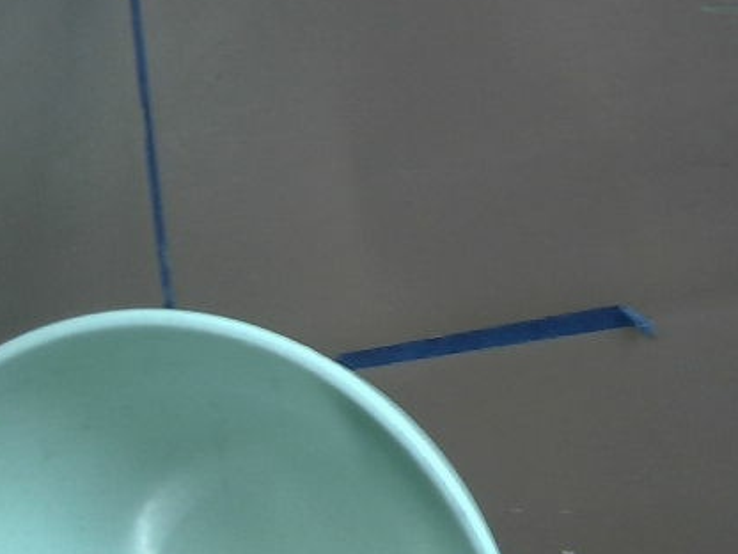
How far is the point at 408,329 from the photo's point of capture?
0.424m

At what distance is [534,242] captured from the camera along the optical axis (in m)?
0.377

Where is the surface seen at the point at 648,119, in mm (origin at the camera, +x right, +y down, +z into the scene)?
(120, -67, 341)

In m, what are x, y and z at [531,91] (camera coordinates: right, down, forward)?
(0.076, -0.087, 0.377)

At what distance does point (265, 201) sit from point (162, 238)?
0.098 metres

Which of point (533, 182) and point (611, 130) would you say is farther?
point (533, 182)

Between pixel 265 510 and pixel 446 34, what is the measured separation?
0.285 meters

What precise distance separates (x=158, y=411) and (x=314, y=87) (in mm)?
312

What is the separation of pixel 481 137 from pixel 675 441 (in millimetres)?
166

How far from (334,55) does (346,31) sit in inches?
0.61

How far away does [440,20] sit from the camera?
1.347 feet

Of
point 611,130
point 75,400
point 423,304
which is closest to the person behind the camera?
point 75,400

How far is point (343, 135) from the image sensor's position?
1.488ft

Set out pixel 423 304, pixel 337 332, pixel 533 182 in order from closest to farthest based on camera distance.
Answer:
pixel 533 182 < pixel 423 304 < pixel 337 332

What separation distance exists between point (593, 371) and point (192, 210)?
0.946ft

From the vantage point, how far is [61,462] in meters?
0.190

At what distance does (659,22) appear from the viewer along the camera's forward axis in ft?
1.105

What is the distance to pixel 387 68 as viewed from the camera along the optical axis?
0.433 m

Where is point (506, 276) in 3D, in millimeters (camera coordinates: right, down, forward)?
(65, 0, 387)

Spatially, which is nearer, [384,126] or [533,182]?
[533,182]

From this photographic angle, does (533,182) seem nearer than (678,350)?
No

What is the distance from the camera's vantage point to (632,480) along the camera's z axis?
0.348 meters

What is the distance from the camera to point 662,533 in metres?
0.340
